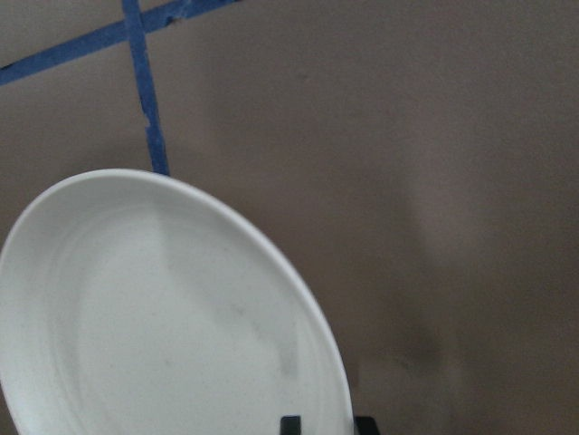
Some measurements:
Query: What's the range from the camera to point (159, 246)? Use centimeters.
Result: Approx. 20.5 centimeters
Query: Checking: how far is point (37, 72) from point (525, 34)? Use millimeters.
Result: Approx. 234 millimeters
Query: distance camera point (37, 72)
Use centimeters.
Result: Approx. 22.7 centimeters
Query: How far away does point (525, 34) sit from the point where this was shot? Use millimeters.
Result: Approx. 139 millimeters
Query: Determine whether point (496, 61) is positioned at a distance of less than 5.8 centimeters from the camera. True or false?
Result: False
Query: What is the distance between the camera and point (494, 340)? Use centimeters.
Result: Approx. 15.8 centimeters
